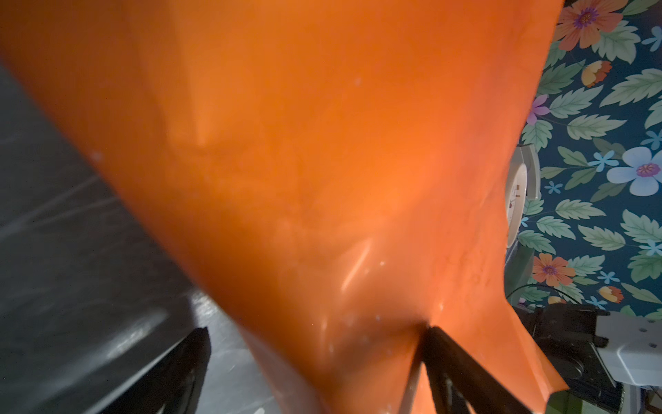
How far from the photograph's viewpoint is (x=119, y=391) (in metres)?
0.08

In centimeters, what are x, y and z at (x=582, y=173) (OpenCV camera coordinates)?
(55.6, -7.1, 48.7)

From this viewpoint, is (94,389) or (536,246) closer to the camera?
(94,389)

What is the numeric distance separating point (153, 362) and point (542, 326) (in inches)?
20.19

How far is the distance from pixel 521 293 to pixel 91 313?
89.7 centimetres

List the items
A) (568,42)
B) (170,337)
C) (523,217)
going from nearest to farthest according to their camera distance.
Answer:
(170,337) < (568,42) < (523,217)

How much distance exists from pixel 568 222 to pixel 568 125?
212 mm

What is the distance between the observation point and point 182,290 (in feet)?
0.30

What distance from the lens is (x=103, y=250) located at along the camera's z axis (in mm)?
74

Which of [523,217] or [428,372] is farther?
[523,217]

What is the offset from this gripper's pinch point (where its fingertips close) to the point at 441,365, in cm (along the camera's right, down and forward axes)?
(4.4, 0.1, -1.2)

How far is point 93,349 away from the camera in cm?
7.7

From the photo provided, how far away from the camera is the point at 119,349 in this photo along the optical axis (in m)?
0.08

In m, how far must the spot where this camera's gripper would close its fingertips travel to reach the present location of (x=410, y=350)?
0.04

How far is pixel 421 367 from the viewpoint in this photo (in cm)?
9.5

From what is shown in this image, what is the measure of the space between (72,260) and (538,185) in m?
0.71

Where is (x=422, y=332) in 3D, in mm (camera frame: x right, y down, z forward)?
(43, 48, 96)

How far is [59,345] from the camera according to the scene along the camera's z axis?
0.07m

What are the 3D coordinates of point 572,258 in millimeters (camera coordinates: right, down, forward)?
(618, 113, 562)

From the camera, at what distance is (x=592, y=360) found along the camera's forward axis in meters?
0.32

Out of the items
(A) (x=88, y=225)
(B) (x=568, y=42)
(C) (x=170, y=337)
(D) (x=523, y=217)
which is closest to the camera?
(A) (x=88, y=225)

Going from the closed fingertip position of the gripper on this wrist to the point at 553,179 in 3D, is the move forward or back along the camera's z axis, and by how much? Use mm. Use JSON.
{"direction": "forward", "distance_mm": 427}

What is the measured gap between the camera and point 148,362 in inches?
3.47

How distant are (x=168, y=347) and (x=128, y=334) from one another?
0.051ft

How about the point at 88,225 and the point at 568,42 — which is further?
the point at 568,42

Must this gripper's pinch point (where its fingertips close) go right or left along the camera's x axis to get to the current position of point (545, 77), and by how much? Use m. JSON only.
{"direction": "right", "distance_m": 0.455}
